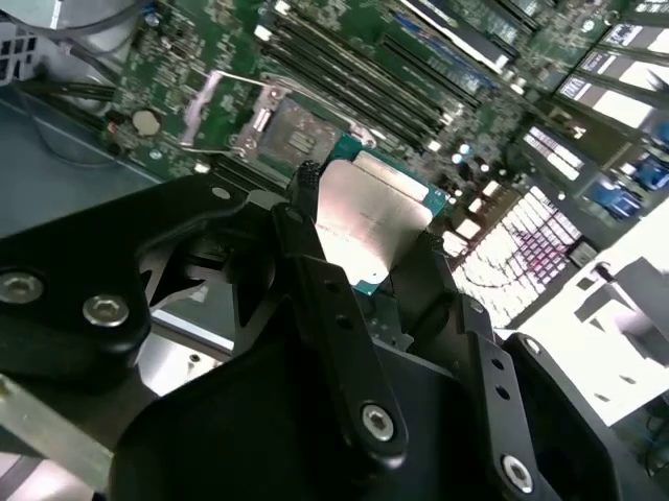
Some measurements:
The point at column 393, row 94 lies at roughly 0.313 m from the camera.
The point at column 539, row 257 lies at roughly 0.263 m from the camera.
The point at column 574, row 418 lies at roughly 0.089 m from the camera.
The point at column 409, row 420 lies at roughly 0.072 m from the camera.
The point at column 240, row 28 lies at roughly 0.294 m from the camera.
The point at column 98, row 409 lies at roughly 0.059 m from the camera.
